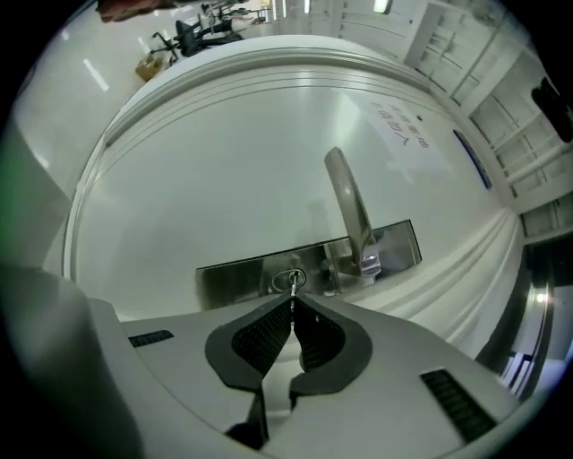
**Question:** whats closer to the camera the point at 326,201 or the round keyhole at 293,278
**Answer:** round keyhole at 293,278

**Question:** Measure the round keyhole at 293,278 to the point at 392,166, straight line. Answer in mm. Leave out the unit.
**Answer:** 268

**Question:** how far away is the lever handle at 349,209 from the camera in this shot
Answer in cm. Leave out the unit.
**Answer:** 12.4

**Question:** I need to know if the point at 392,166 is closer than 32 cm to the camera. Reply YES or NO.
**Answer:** YES

